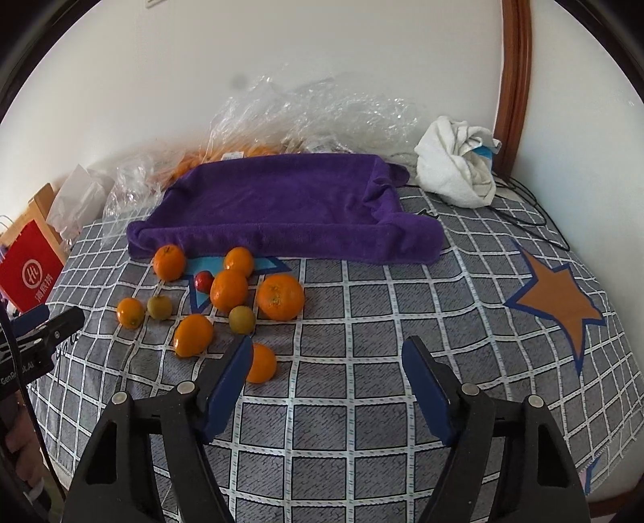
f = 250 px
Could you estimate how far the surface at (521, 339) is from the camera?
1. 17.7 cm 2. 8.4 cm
1
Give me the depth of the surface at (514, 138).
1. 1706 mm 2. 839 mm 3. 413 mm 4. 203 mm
3
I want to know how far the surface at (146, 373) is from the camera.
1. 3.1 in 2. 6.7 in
2
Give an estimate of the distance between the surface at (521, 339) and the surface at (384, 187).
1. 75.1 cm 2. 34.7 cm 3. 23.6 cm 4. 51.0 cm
3
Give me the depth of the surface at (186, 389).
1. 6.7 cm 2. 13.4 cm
1
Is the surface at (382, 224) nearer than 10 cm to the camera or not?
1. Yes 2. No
2
